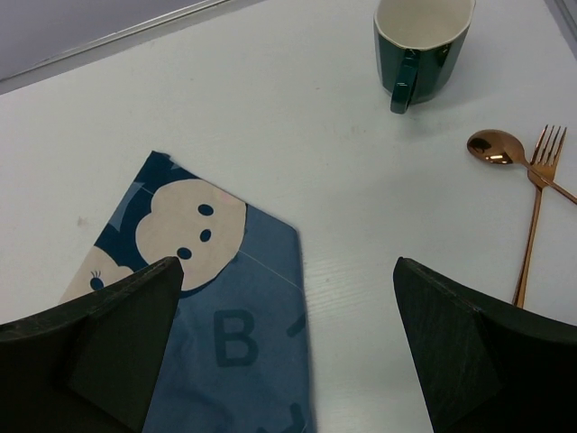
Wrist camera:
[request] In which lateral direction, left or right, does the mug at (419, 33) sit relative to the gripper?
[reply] Right for the mug at (419, 33).
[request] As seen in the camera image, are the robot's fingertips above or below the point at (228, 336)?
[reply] In the camera image, the robot's fingertips are above the point at (228, 336).
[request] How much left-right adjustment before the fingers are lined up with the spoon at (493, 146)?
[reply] 21.4 cm to the right, approximately.
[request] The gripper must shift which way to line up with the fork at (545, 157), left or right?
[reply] Easy: right.
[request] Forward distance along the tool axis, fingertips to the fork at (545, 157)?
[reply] Approx. 19.4 cm.
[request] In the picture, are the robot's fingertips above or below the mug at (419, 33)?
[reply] The robot's fingertips appear below the mug at (419, 33) in the picture.
